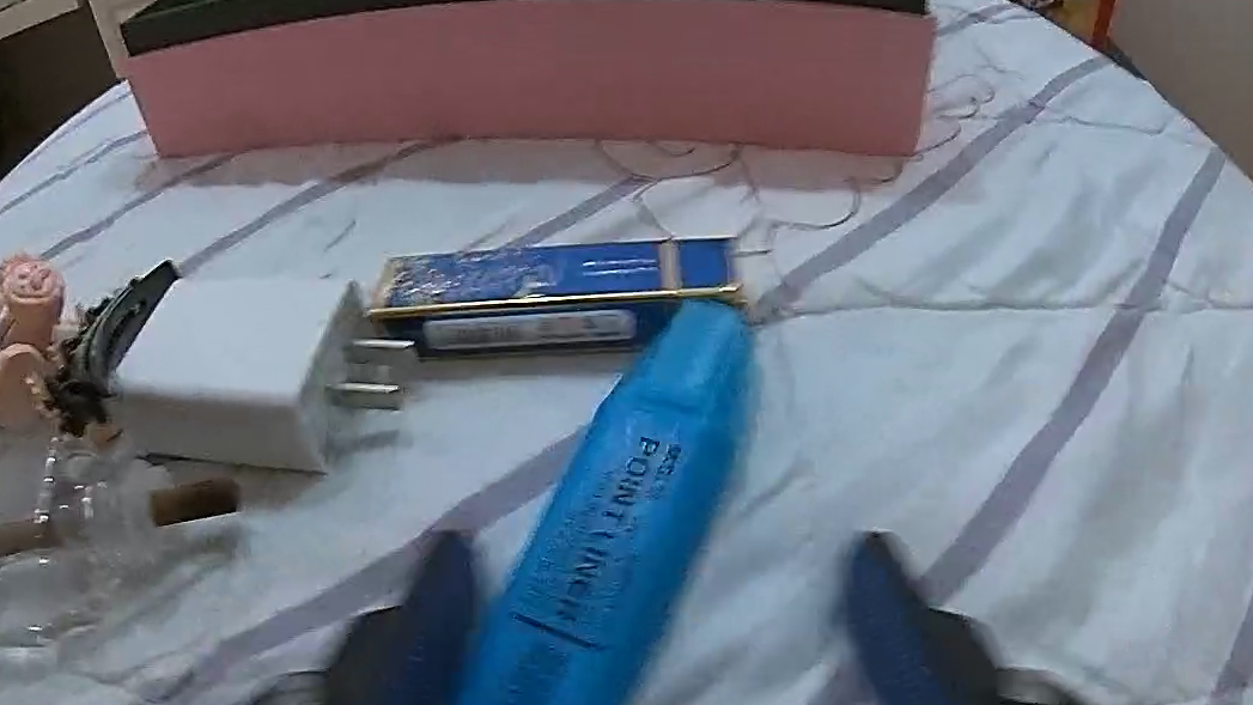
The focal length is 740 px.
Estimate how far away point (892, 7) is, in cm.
17.7
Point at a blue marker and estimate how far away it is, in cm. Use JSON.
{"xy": [575, 625], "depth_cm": 10.1}
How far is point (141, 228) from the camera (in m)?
0.199
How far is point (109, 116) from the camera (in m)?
0.266
